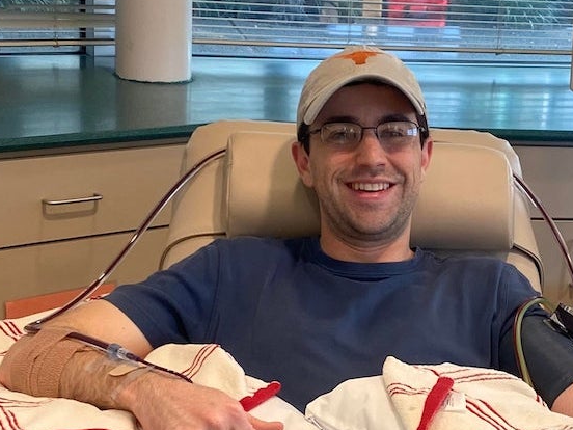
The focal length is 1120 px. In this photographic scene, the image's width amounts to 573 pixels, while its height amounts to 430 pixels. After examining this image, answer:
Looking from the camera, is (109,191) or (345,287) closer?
(345,287)

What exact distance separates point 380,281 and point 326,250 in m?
0.11

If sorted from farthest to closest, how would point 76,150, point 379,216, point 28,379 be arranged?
point 76,150 > point 379,216 > point 28,379

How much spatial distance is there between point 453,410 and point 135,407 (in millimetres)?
393

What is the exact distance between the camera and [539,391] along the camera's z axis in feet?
5.14

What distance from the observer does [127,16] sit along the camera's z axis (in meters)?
2.97

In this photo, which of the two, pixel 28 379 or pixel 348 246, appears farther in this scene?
pixel 348 246

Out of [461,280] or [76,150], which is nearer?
[461,280]

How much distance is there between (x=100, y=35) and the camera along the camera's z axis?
3.35 metres

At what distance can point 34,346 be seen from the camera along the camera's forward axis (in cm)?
151

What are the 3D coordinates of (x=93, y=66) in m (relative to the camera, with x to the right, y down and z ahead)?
(-0.54, -0.41, 3.25)

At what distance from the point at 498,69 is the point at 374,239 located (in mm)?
1939

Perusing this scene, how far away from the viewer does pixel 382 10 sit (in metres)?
3.57

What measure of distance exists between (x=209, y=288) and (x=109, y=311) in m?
0.17

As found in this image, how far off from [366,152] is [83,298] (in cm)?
50

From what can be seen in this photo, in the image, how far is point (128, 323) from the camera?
165cm

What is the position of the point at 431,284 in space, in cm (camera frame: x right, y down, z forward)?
(23, 11, 178)

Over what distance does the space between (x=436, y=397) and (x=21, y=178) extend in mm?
1286

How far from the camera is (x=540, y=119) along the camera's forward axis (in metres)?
2.83

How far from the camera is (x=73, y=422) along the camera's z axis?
1.32 m

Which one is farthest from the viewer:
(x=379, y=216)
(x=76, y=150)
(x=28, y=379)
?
(x=76, y=150)

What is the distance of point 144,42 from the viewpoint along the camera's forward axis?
2.97m

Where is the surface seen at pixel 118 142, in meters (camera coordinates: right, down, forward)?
(-0.36, -0.15, 2.46)
